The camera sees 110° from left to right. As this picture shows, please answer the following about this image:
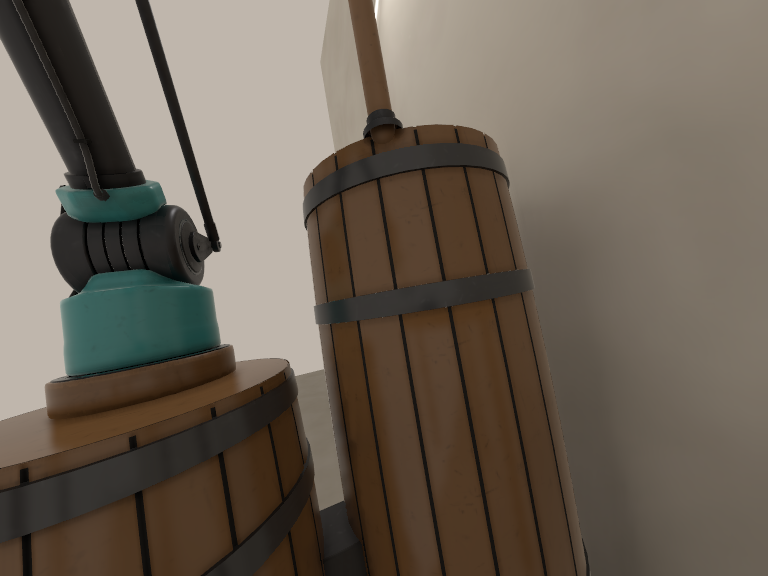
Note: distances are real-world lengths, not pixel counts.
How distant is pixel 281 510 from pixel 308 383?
3.174 meters

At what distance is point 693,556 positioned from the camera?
0.424 meters

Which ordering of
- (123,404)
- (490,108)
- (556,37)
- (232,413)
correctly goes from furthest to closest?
(490,108) → (556,37) → (123,404) → (232,413)

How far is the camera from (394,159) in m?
0.335

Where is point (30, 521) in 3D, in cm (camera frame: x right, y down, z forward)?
(-23.5, 15.6, 18.0)

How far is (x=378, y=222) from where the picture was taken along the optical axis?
33.8 centimetres

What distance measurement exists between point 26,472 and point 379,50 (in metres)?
0.516

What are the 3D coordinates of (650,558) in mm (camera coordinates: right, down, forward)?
(472, 479, 479)

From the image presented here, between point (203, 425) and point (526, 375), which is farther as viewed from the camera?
point (526, 375)

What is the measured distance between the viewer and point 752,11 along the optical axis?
309 mm

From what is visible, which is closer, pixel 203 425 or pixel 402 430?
pixel 203 425

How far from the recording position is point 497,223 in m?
0.359

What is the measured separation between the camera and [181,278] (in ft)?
1.251

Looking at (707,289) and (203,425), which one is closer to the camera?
(203,425)

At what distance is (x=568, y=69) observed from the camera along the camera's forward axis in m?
0.493

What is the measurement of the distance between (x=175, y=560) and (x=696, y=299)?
66.1 cm

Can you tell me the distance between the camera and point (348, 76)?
1.549 m

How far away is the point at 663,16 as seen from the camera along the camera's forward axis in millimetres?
374

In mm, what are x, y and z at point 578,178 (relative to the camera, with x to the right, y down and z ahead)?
(361, -203, 502)

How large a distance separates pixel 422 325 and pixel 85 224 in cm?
43.6

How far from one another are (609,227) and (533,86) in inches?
13.13

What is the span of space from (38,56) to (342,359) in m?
0.445

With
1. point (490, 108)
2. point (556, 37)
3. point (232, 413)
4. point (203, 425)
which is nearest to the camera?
point (203, 425)
